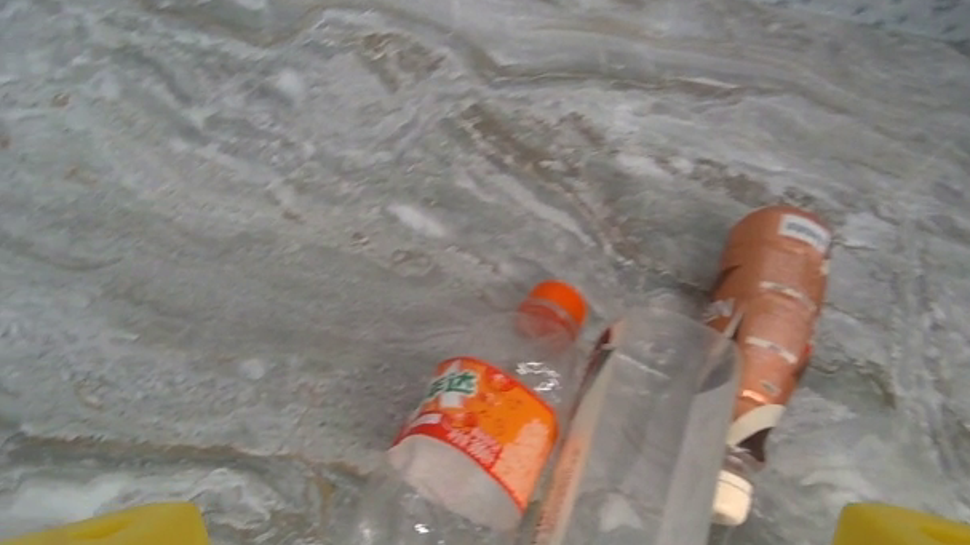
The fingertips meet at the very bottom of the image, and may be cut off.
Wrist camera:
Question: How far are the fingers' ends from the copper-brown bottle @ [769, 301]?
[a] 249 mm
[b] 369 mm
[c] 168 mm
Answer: [a] 249 mm

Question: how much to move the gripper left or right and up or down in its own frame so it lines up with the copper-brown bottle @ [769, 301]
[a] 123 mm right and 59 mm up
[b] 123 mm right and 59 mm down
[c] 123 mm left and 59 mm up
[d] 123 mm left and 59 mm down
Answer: [b] 123 mm right and 59 mm down

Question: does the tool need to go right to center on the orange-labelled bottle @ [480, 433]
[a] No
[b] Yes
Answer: [a] No

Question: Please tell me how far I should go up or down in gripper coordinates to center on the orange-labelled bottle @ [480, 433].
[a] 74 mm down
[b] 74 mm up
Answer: [a] 74 mm down

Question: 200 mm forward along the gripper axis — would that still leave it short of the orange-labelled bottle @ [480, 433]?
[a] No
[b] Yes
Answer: [a] No

